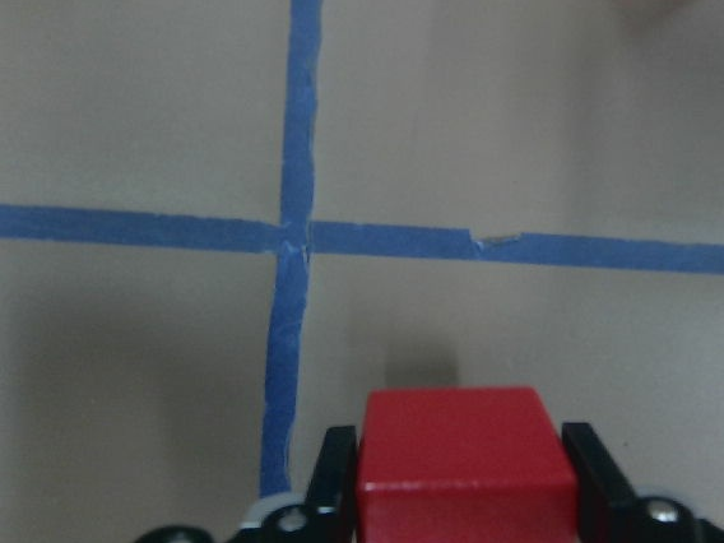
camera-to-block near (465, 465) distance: 13.2 centimetres
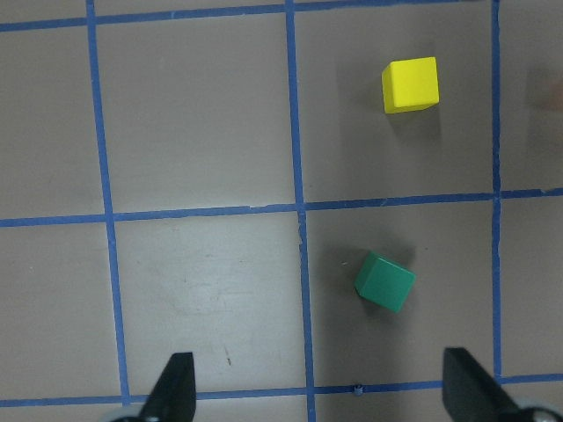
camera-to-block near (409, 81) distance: 44.1 centimetres
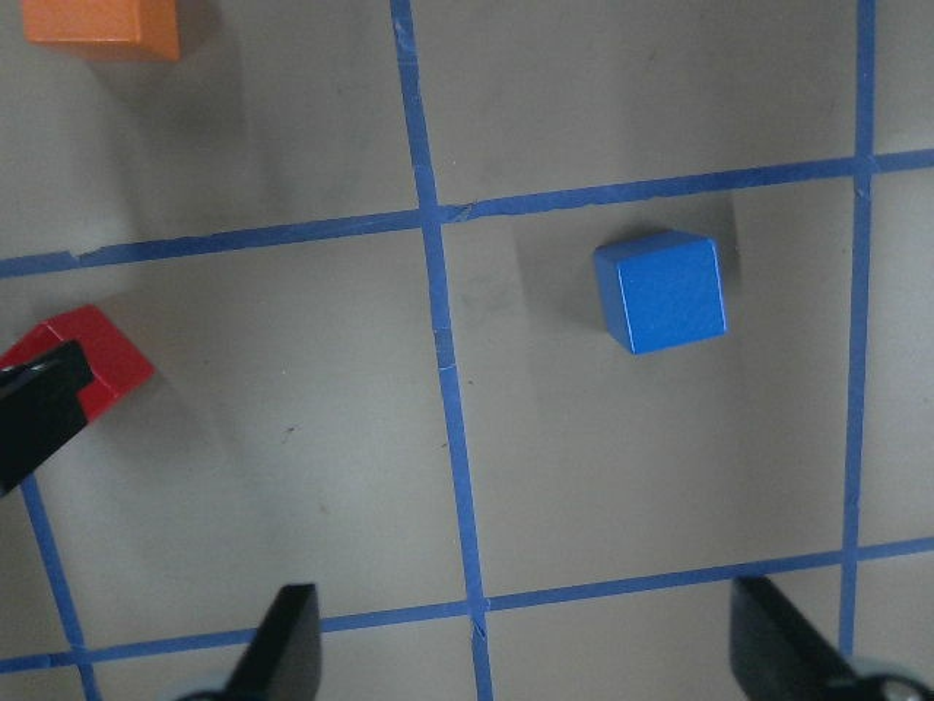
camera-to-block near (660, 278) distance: 32.7 centimetres
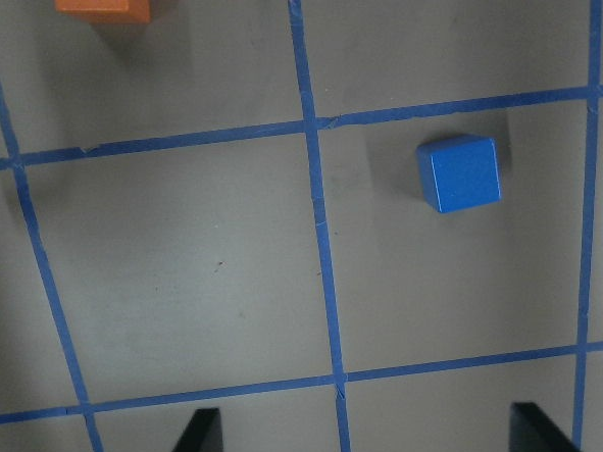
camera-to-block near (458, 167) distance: 35.8 centimetres
